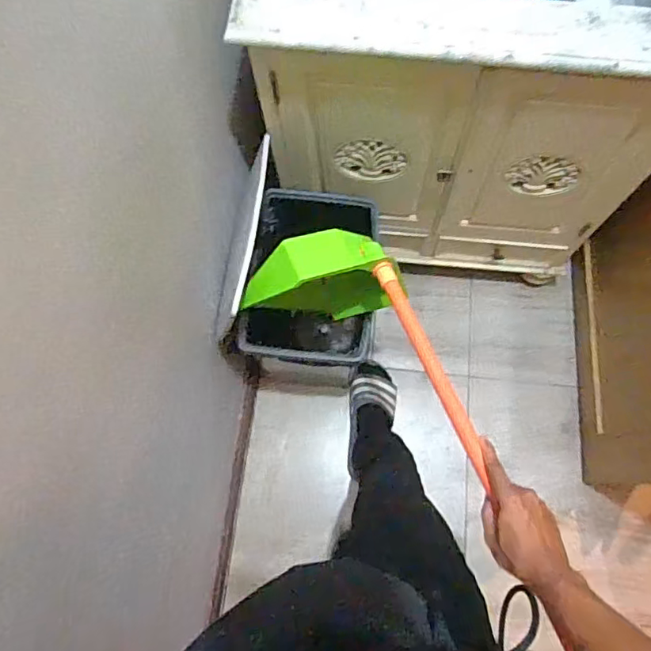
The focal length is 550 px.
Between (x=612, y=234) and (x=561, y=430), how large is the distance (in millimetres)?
503

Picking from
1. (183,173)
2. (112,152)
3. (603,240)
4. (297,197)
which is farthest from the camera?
(603,240)

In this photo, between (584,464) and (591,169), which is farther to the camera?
(584,464)

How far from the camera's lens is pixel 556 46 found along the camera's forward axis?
654mm

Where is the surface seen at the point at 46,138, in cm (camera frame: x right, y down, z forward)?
(-24.5, -16.6, 49.1)

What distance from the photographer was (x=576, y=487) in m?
1.35

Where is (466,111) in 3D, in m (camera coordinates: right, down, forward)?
(0.226, -0.344, 0.835)

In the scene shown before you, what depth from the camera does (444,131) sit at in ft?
2.93

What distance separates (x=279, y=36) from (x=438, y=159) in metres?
0.37

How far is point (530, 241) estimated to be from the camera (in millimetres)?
1191

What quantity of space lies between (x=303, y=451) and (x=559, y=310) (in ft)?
2.39

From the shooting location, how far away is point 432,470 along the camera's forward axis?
129.4cm

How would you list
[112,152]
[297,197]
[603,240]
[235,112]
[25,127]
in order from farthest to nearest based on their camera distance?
[603,240] → [297,197] → [235,112] → [112,152] → [25,127]

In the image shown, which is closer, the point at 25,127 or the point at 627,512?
the point at 25,127

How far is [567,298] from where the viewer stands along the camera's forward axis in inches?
54.19

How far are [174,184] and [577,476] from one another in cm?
115.6

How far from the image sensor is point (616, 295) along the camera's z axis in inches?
46.59

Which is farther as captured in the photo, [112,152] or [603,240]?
[603,240]

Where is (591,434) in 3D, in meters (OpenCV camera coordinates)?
(0.629, 0.252, 1.289)

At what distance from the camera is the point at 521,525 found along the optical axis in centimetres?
61.3

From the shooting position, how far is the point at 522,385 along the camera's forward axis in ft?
4.55

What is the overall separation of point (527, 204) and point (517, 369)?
466mm

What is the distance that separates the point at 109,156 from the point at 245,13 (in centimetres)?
27.4
